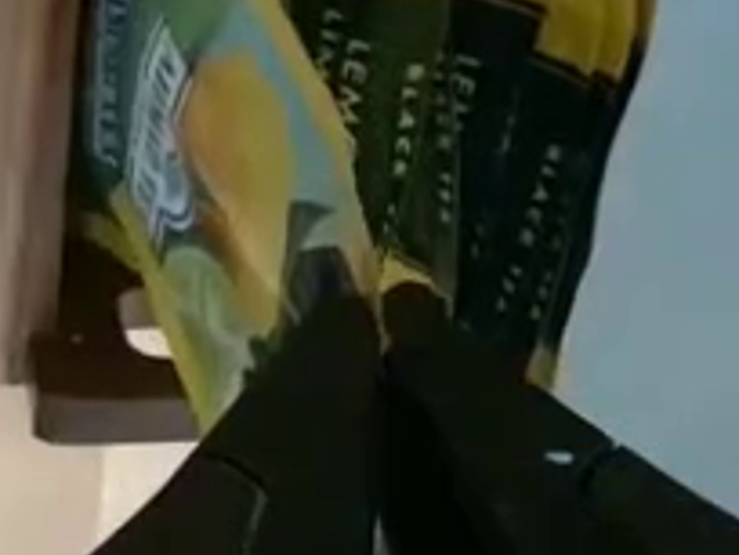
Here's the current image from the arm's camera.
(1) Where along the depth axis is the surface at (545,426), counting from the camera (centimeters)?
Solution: 8.1 cm.
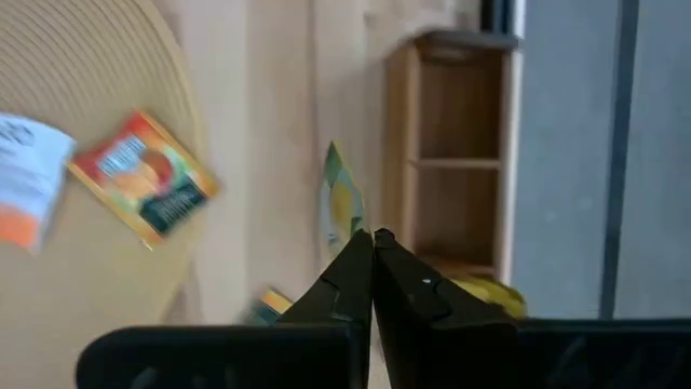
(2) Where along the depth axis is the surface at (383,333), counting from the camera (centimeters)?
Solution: 8.9 cm.
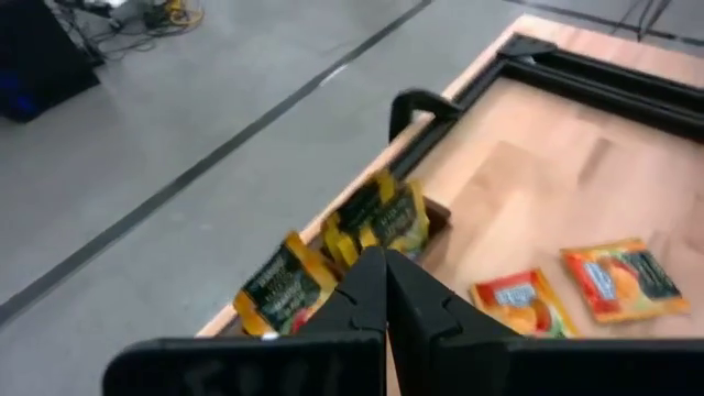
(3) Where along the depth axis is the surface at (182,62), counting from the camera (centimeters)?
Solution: 214.2 cm.
